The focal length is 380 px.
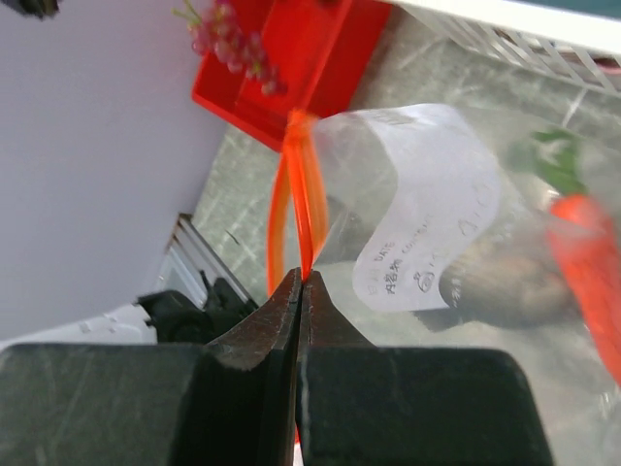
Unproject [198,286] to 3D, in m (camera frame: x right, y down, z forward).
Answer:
(-0.212, 0.099, 0.675)

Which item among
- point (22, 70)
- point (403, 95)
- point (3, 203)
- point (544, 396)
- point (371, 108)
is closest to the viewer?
point (544, 396)

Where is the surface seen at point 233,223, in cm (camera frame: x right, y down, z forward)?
(-14.0, -1.2, 63.0)

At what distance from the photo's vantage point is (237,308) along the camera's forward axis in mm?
575

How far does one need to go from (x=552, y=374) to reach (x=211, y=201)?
57.3 cm

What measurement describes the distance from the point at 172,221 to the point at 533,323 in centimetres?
65.3

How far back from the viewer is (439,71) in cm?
39.9

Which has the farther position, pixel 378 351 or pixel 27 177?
pixel 27 177

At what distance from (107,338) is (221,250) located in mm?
254

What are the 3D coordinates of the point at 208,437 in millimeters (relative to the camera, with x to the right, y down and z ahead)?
(-11, 21, 38)

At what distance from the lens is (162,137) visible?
66.0cm

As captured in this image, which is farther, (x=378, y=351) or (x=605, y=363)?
(x=605, y=363)

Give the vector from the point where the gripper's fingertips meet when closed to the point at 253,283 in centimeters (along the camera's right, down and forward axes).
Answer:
(-9.1, 6.1, 42.4)

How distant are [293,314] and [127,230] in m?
0.699

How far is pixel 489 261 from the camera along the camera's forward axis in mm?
289

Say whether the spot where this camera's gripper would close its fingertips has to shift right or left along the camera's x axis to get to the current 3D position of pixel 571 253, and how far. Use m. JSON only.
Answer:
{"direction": "right", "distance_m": 0.182}

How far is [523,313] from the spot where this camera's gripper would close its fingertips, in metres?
0.210

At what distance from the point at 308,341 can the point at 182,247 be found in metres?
0.701

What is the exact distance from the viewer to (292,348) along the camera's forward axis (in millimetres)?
83

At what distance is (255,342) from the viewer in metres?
0.079

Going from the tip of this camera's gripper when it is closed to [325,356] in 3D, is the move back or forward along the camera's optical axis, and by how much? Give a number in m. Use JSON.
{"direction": "back", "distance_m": 0.116}

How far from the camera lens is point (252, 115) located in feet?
2.036

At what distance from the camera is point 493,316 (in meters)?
0.292

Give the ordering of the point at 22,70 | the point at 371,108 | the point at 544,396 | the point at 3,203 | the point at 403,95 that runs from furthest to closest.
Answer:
1. the point at 3,203
2. the point at 22,70
3. the point at 371,108
4. the point at 403,95
5. the point at 544,396

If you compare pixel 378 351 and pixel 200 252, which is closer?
pixel 378 351

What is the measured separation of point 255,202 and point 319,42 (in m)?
0.250

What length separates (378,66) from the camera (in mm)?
456
